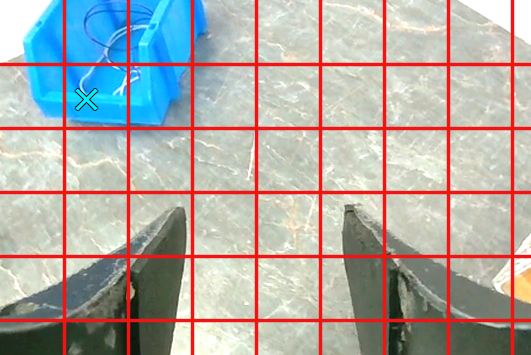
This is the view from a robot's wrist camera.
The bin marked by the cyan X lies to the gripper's left.
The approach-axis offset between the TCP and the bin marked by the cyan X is 31.4 centimetres.
